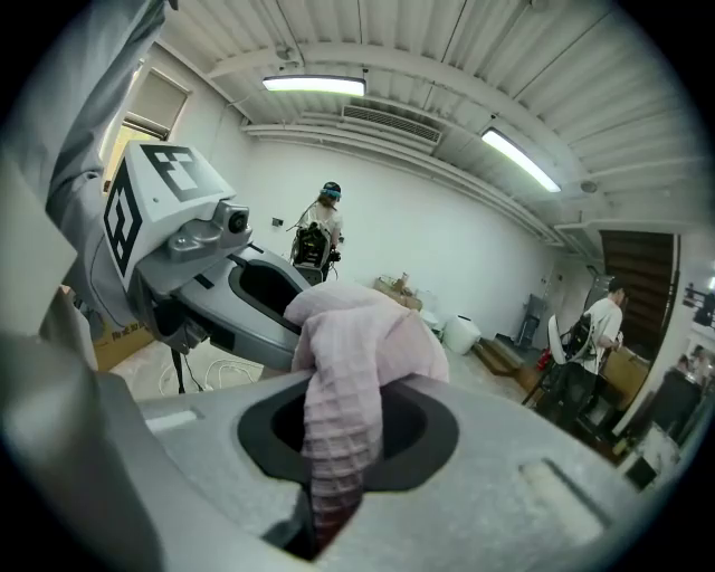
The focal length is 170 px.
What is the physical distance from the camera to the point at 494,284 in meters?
2.607

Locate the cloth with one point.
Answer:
(358, 336)

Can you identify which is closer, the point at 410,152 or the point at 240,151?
the point at 410,152

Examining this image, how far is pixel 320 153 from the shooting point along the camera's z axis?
8.058 feet

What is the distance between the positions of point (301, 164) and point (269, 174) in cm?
62.6

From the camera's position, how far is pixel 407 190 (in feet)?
8.098

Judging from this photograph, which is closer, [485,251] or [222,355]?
[222,355]

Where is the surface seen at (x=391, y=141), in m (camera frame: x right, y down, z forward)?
(0.533, -1.966, 1.936)

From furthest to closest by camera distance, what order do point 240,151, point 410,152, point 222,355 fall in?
1. point 240,151
2. point 410,152
3. point 222,355

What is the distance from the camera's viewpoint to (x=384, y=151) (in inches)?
81.63

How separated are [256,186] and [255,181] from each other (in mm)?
99

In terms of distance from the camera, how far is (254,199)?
272.6cm

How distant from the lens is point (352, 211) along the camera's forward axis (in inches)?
103.54

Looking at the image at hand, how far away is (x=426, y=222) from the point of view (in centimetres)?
254.1

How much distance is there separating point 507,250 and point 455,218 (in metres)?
1.259

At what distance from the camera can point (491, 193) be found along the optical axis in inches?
79.93

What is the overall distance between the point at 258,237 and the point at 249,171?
132.8cm

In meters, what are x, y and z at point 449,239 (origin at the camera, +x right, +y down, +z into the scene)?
(1.598, -0.704, 2.551)
